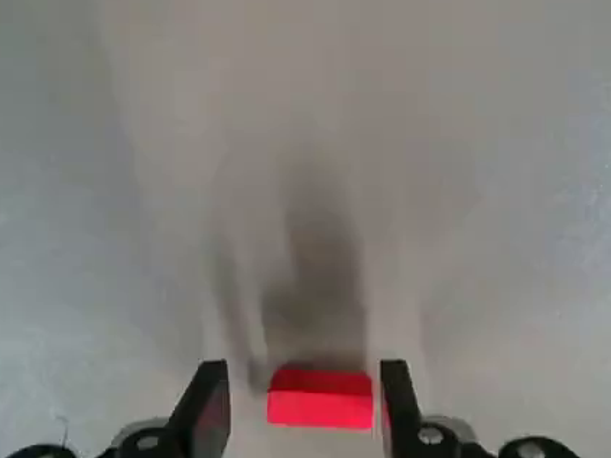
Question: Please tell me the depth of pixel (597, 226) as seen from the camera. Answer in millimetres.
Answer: roughly 156 millimetres

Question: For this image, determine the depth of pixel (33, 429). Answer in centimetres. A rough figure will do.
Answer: roughly 19 centimetres

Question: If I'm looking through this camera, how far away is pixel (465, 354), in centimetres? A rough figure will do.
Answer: roughly 17 centimetres

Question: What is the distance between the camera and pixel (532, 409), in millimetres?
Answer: roughly 174 millimetres

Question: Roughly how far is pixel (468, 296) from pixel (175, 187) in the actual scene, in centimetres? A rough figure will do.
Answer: roughly 9 centimetres

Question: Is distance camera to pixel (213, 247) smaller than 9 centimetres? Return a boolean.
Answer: false

